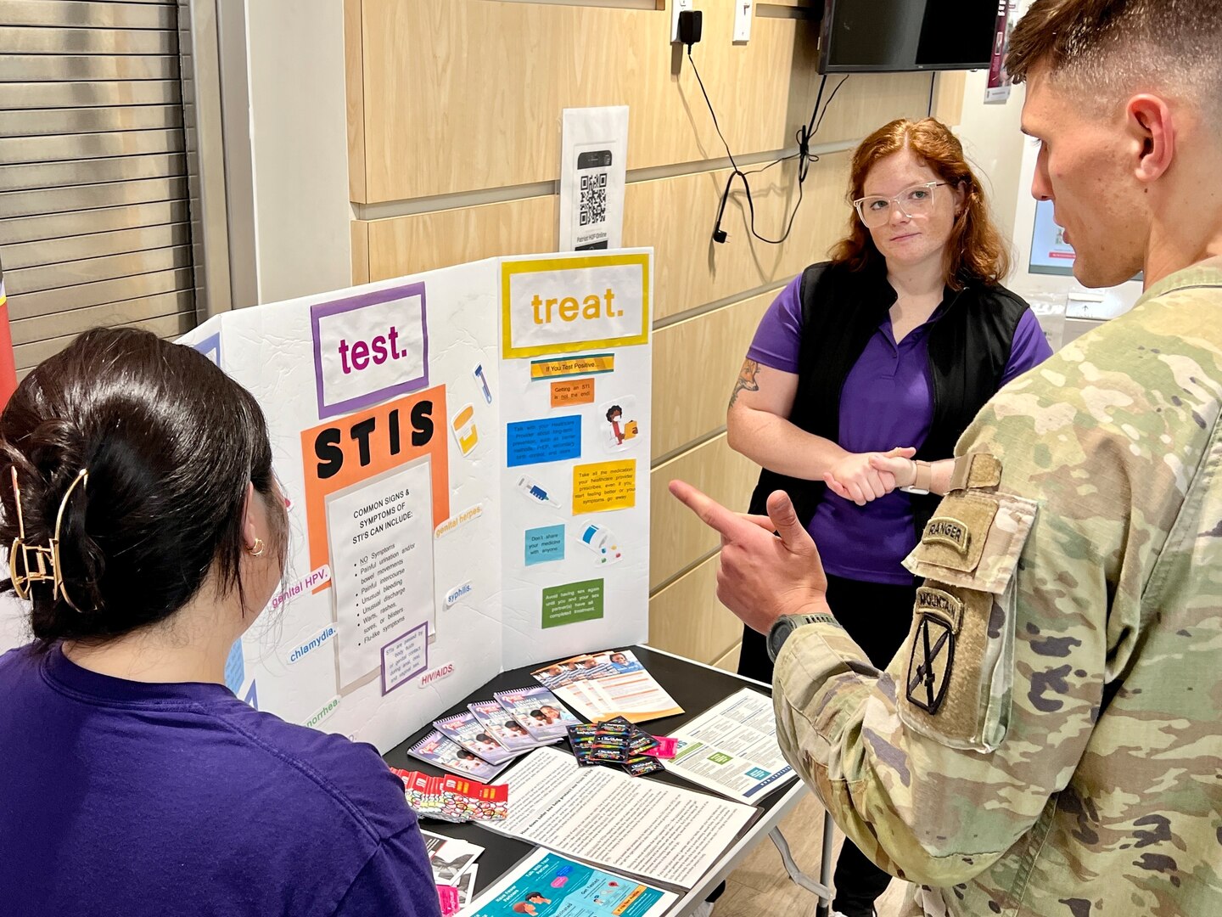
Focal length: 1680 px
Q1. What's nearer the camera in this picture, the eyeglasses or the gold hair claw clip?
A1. The gold hair claw clip.

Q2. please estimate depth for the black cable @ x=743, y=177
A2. 2.87 m.

